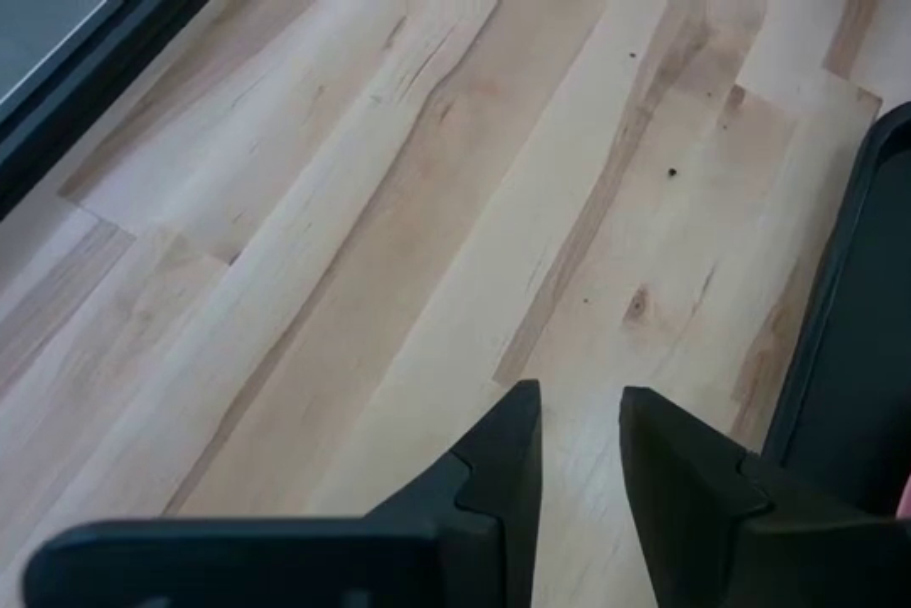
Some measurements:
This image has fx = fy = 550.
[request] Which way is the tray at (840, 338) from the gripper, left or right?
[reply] Right.
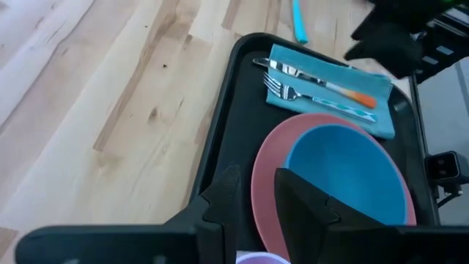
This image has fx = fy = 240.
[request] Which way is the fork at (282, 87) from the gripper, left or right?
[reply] Right.
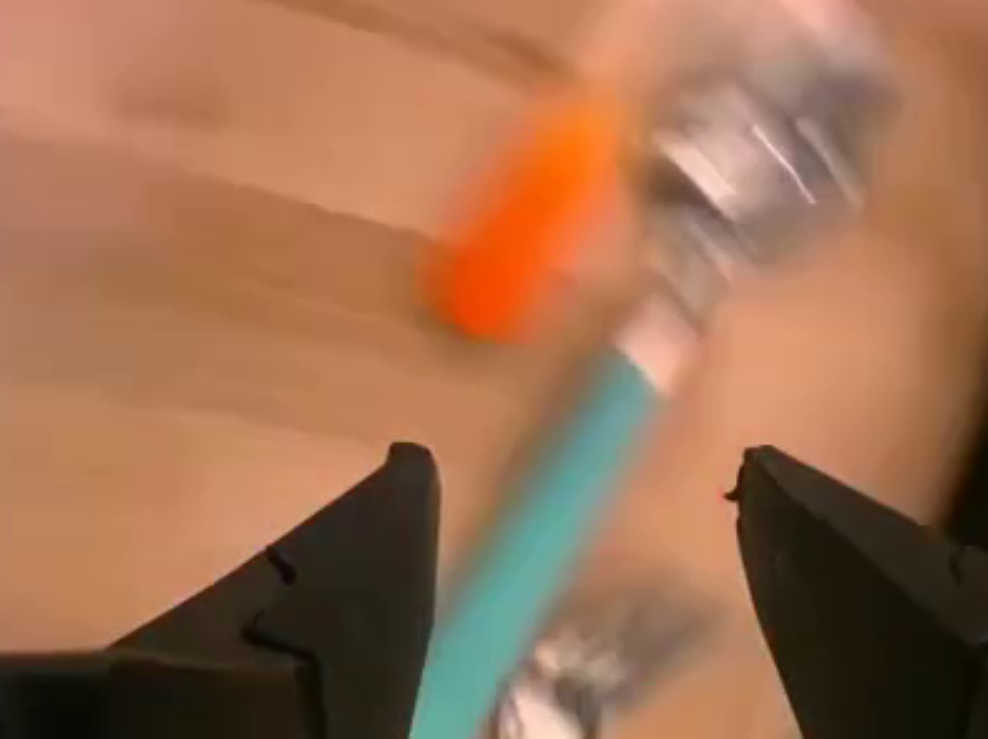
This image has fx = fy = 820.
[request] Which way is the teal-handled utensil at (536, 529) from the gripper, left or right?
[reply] Left.
